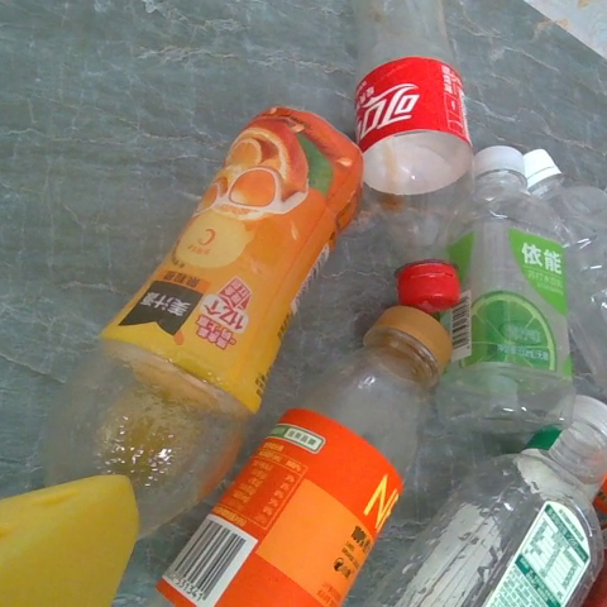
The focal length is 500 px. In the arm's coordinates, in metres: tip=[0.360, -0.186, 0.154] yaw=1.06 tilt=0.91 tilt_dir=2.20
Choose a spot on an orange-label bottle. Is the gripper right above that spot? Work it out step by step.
Orange-label bottle: at (286, 538)
Going straight down, the gripper lands at: (258, 489)
Offset right in the picture ≈ 0.008 m
Offset up in the picture ≈ -0.015 m
Picture right, in the arm's axes = (cos(yaw), sin(yaw)) = (cos(1.06), sin(1.06)) = (0.489, 0.872)
Picture up, in the arm's axes = (-sin(yaw), cos(yaw)) = (-0.872, 0.489)
Move = offset right × picture right + offset up × picture up = 0.008 × (0.489, 0.872) + (-0.015) × (-0.872, 0.489) = (0.017, 0.000) m
Goal = tip + move = (0.360, -0.186) + (0.017, 0.000) = (0.377, -0.186) m
Distance to move = √(0.017² + 0.000²) = 0.017 m
Lined up (within 0.02 m)? 0.017 < 0.02, so yes
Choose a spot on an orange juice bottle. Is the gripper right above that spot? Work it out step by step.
Orange juice bottle: at (157, 405)
Going straight down, the gripper lands at: (258, 489)
Offset right in the picture ≈ -0.036 m
Offset up in the picture ≈ 0.026 m
Picture right, in the arm's axes = (cos(yaw), sin(yaw)) = (cos(1.06), sin(1.06)) = (0.489, 0.872)
Picture up, in the arm's axes = (-sin(yaw), cos(yaw)) = (-0.872, 0.489)
Move = offset right × picture right + offset up × picture up = -0.036 × (0.489, 0.872) + 0.026 × (-0.872, 0.489) = (-0.040, -0.019) m
Goal = tip + move = (0.360, -0.186) + (-0.040, -0.019) = (0.320, -0.205) m
Distance to move = √((-0.040)² + (-0.019)²) = 0.044 m
Lined up (within 0.02 m)? 0.044 ≥ 0.02, so no
